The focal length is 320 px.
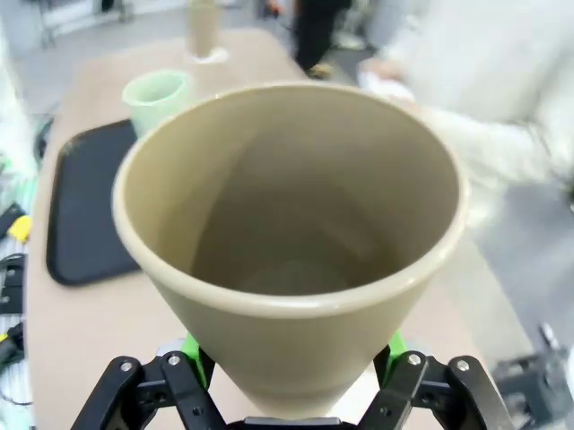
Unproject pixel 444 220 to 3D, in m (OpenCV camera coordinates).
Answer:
(0.039, -0.001, 0.075)

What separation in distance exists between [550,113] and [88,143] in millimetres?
834

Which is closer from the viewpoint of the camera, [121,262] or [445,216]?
[445,216]

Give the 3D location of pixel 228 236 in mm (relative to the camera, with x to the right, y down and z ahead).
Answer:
(-26, 6, 133)

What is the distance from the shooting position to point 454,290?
56.36 inches

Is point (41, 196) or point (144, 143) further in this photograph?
point (41, 196)

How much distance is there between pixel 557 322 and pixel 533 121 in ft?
5.376

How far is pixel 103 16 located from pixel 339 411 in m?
4.315

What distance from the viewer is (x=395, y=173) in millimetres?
101

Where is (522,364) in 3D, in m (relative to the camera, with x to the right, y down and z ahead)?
(1.025, 0.619, 1.071)

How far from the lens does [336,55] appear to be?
265.8cm

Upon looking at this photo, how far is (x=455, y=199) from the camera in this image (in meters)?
0.070

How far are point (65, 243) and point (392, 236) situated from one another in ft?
1.585

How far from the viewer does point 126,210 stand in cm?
6.7

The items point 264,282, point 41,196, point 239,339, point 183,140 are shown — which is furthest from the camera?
point 41,196

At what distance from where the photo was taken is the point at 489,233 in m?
1.677

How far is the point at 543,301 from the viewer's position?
1.438 meters

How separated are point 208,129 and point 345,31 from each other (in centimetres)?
334.7

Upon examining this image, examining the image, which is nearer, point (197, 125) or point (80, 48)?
point (197, 125)

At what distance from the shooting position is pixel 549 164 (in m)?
0.426

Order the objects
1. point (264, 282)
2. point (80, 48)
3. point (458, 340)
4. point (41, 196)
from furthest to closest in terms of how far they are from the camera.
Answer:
point (80, 48) → point (41, 196) → point (458, 340) → point (264, 282)

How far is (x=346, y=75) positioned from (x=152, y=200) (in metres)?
2.685

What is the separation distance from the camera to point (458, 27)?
42.0cm
